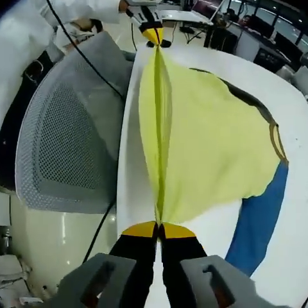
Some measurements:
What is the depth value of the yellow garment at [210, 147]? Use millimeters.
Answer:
255 mm
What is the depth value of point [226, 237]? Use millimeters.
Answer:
193 mm
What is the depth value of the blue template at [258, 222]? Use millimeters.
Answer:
196 mm
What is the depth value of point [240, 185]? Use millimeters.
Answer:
225 mm
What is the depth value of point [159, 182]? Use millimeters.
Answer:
136 mm
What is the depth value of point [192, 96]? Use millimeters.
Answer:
305 mm
